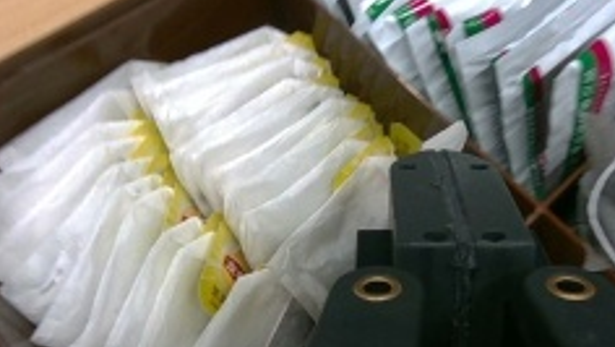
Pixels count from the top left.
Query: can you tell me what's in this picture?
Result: a dark gripper is over rows of thin white packets with yellow parts, next to some other white packets with green and red markings.
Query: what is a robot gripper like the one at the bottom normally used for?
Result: it's used for grabbing and picking things up.
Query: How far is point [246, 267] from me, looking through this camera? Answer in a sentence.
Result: Its depth is about 0.176 meters.
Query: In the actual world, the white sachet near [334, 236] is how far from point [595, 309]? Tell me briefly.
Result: 0.108 meters or so.
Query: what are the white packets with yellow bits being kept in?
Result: a brown box with dividers
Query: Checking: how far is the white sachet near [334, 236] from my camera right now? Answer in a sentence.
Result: Its depth is about 0.172 meters.
